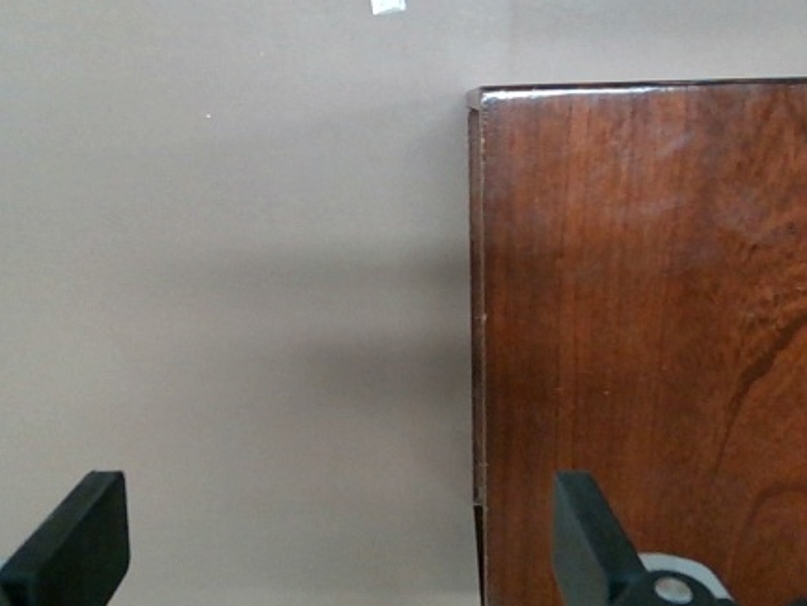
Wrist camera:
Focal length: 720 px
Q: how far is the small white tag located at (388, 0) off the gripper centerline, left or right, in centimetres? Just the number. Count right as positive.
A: 1.0
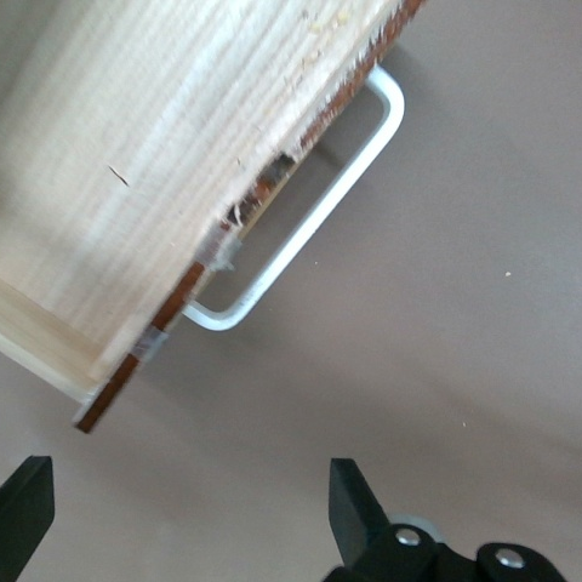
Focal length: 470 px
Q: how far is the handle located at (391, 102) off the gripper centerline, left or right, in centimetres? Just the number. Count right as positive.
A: 10.1
